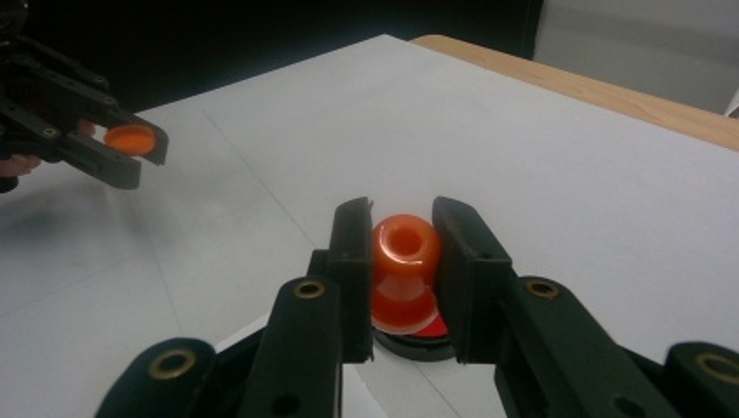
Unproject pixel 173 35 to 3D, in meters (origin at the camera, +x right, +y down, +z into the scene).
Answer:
(-0.242, -0.217, 0.467)

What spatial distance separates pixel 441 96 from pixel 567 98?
122 mm

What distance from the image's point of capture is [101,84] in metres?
0.245

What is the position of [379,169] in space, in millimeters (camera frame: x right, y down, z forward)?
(9, -33, 310)

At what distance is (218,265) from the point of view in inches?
9.69

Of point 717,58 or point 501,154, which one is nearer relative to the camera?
point 501,154

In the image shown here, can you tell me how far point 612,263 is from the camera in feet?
0.706

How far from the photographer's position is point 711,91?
1274mm

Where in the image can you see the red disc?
(429, 335)

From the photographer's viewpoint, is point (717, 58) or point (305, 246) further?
point (717, 58)

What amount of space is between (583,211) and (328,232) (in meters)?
0.171

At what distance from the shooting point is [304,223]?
26.9 cm

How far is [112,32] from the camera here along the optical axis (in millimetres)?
434

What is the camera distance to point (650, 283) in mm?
203

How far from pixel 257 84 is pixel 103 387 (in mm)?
361

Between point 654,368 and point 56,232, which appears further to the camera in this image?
point 56,232

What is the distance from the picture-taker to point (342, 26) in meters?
0.630

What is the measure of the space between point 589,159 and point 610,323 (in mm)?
151
